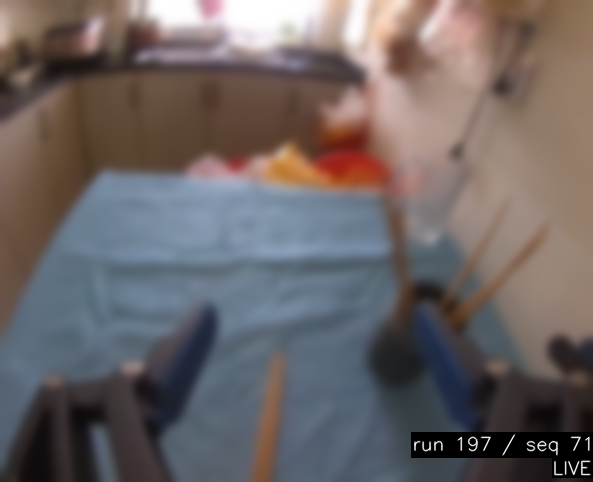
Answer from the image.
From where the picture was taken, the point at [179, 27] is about 1481 mm away.
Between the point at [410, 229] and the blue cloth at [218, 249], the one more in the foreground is the blue cloth at [218, 249].
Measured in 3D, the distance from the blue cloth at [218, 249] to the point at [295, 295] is 130 mm.
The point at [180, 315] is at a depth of 336 mm.
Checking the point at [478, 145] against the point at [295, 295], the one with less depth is the point at [295, 295].
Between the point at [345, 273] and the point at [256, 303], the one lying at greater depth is the point at [345, 273].
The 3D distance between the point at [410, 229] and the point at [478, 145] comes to 305 mm.
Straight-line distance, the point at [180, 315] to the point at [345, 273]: 233 mm.
